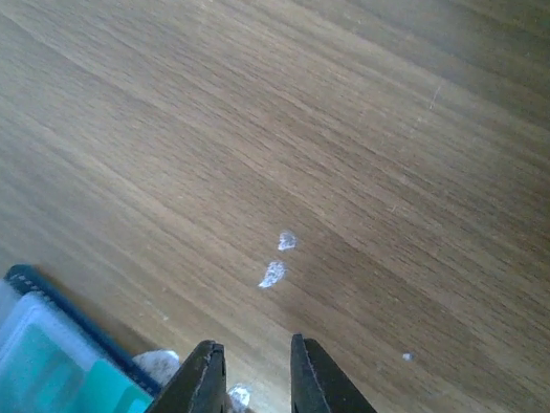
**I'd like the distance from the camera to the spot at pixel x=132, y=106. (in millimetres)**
141 mm.

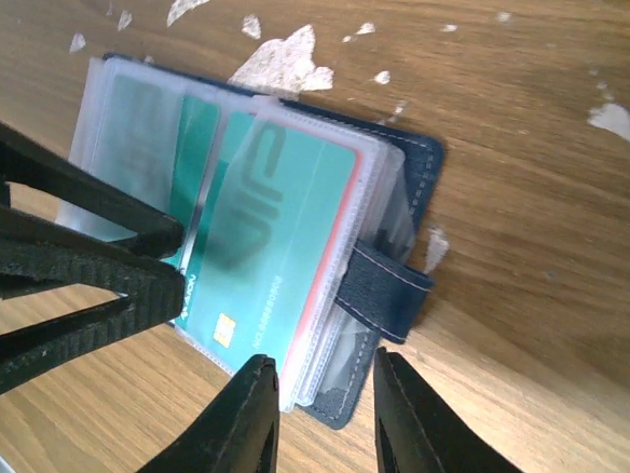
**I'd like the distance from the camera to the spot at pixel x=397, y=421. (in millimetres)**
78 mm.

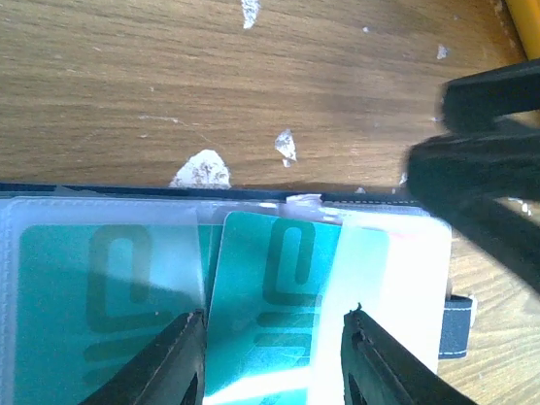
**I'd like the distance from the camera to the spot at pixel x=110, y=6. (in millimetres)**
87 mm.

